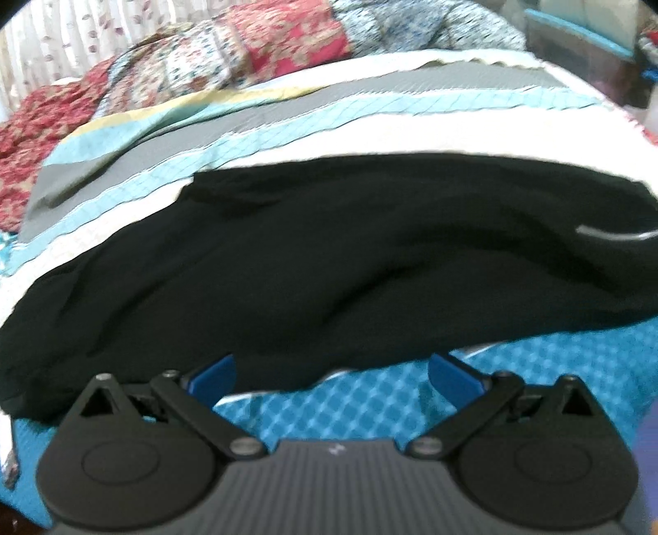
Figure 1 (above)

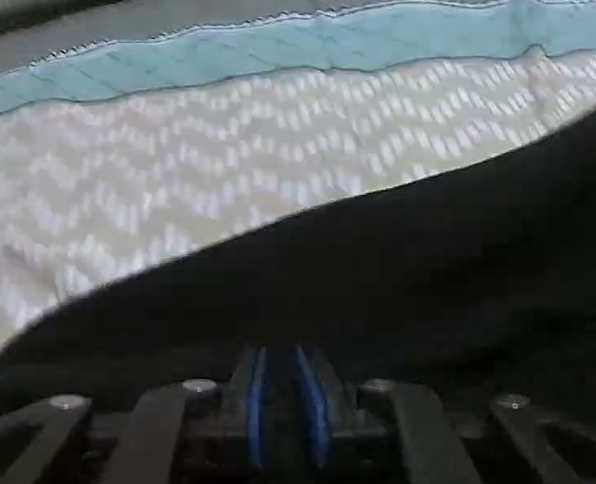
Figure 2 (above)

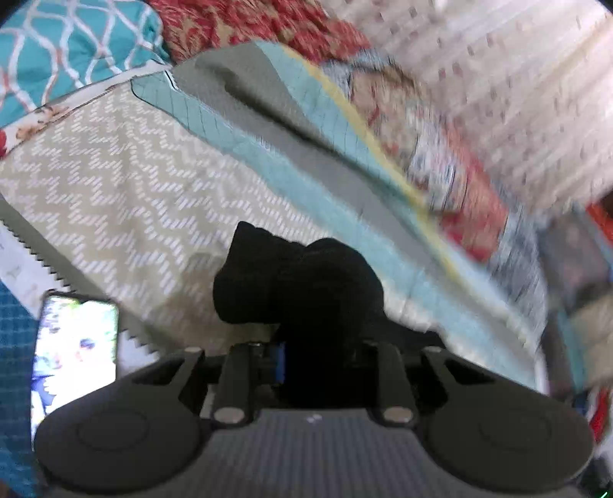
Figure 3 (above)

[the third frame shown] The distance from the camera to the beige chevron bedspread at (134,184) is 23 cm.
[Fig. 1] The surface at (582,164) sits 25 cm from the camera.
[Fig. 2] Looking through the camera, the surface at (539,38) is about 35 cm away.
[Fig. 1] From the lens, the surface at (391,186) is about 24 cm away.
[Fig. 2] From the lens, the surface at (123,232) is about 25 cm away.
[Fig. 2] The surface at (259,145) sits 29 cm from the camera.
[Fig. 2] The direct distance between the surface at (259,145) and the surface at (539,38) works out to 20 cm.
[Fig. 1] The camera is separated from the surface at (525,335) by 17 cm.
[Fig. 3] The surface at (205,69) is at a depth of 40 cm.
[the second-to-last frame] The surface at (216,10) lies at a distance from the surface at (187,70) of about 9 cm.
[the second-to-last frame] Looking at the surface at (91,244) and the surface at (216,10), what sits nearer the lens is the surface at (91,244).
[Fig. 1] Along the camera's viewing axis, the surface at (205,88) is 47 cm out.
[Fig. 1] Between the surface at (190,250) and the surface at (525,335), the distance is 27 cm.
